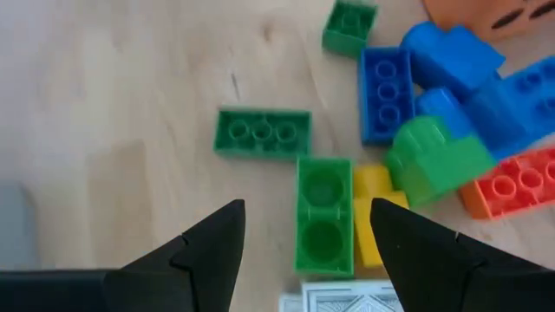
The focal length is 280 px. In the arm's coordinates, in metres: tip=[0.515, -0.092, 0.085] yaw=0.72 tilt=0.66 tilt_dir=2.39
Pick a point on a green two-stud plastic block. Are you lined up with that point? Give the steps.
Green two-stud plastic block: at (323, 214)
Going straight down, the gripper lands at: (305, 219)
Gap right in the image: about 0.010 m
Gap up in the image: about 0.003 m
Image right, in the arm's axes = (cos(yaw), sin(yaw)) = (cos(0.72), sin(0.72)) = (0.752, 0.659)
Image up, in the arm's axes = (-sin(yaw), cos(yaw)) = (-0.659, 0.752)
Move = gap right * image right + gap up * image up = 0.010 * (0.752, 0.659) + 0.003 * (-0.659, 0.752) = (0.006, 0.009) m
Goal = tip + move = (0.515, -0.092) + (0.006, 0.009) = (0.521, -0.083) m
Length of the move = sqrt(0.006^2 + 0.009^2) = 0.011 m
Lined up (within 0.02 m)? 0.011 < 0.02, so yes
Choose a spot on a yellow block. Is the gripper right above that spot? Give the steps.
Yellow block: at (373, 185)
Going straight down, the gripper lands at: (305, 219)
Gap right in the image: about 0.040 m
Gap up in the image: about 0.020 m
Image right, in the arm's axes = (cos(yaw), sin(yaw)) = (cos(0.72), sin(0.72)) = (0.752, 0.659)
Image up, in the arm's axes = (-sin(yaw), cos(yaw)) = (-0.659, 0.752)
Move = gap right * image right + gap up * image up = 0.040 * (0.752, 0.659) + 0.020 * (-0.659, 0.752) = (0.017, 0.041) m
Goal = tip + move = (0.515, -0.092) + (0.017, 0.041) = (0.532, -0.051) m
Length of the move = sqrt(0.017^2 + 0.041^2) = 0.044 m
Lined up (within 0.02 m)? 0.044 >= 0.02, so no
